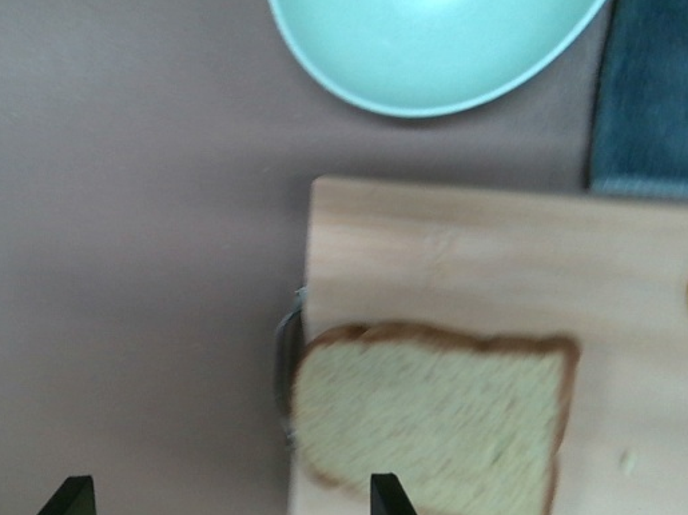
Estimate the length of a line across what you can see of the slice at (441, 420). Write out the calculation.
Physical span ≈ 13.9 cm
Endpoints: (293, 395), (559, 440)
Apparent span = √((559 − 293)² + (440 − 395)²) = 270 px
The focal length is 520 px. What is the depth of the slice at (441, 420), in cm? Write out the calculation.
Depth = focal length × physical span ÷ apparent span = 520 × 13.9 ÷ 270 = 26.8 cm
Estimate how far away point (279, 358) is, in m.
0.329
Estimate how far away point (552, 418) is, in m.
0.254
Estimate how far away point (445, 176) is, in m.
0.261
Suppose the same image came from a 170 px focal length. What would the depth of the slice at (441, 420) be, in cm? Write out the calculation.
Depth = focal length × physical span ÷ apparent span = 170 × 13.9 ÷ 270 = 8.8 cm
